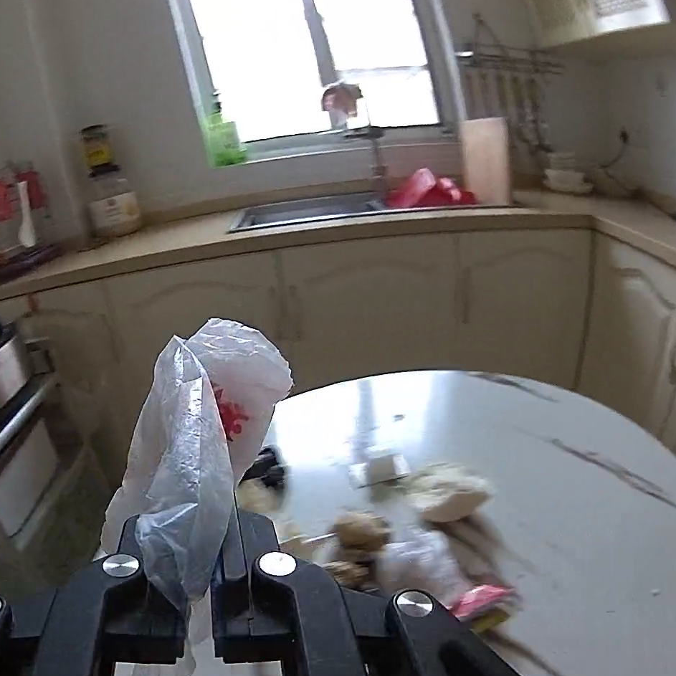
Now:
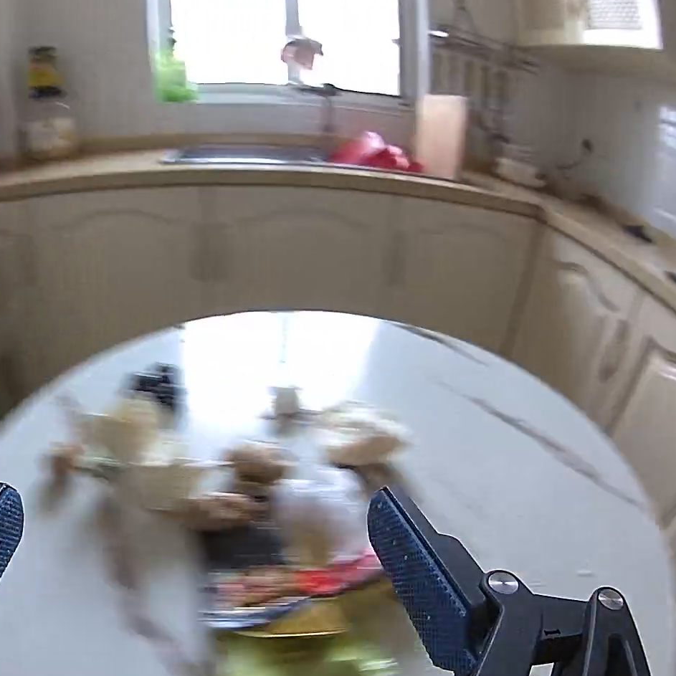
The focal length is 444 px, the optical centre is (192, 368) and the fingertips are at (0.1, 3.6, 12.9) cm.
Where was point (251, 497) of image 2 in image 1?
[355, 563]
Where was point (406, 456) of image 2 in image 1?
[491, 506]
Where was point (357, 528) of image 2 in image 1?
[452, 583]
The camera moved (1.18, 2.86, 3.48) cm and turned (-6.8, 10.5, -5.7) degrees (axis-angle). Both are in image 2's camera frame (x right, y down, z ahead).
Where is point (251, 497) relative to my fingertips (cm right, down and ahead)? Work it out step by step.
Same point in image 1: (355, 563)
Lens distortion: too large to triangulate
Depth ≈ 26.6 cm
Right of the camera ≈ 3.7 cm
Down from the camera ≈ 8.0 cm
From the fingertips = (right, down, depth) - fingertips = (3.7, 8.0, 26.6) - (0.1, 3.6, 12.9) = (3.6, 4.4, 13.7) cm
Is that point where the fingertips would close? no
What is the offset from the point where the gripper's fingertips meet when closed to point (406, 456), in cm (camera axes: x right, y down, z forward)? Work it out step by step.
Same point in image 1: (491, 506)
Lens distortion: too large to triangulate
Depth ≈ 29.4 cm
Right of the camera ≈ 15.7 cm
Down from the camera ≈ 6.4 cm
From the fingertips = (right, down, depth) - fingertips = (15.7, 6.4, 29.4) - (0.1, 3.6, 12.9) = (15.6, 2.8, 16.5) cm
Is that point where the fingertips would close? no
